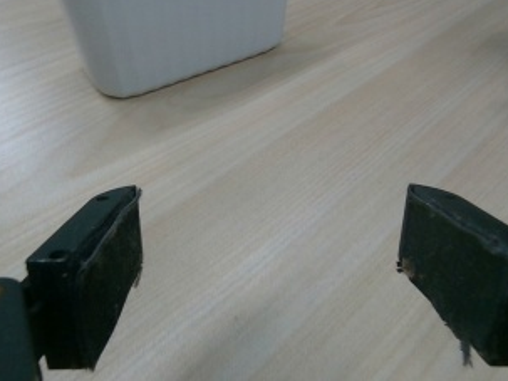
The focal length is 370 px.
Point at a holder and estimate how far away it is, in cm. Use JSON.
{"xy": [173, 29], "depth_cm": 21.3}
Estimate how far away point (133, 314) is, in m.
0.15
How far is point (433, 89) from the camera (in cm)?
25.7
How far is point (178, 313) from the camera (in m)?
0.15
